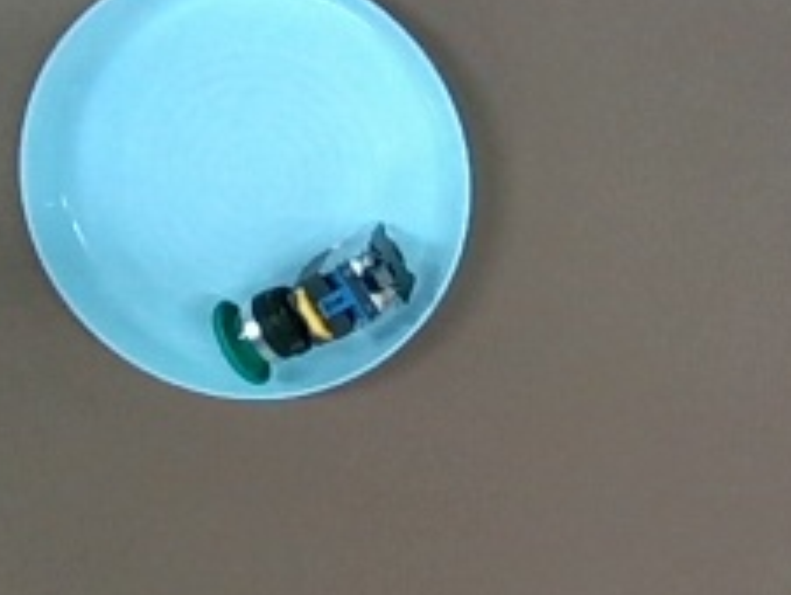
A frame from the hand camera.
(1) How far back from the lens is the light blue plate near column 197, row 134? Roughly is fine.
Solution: 57 cm
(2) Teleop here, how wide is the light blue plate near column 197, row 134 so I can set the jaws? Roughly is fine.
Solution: 19 cm
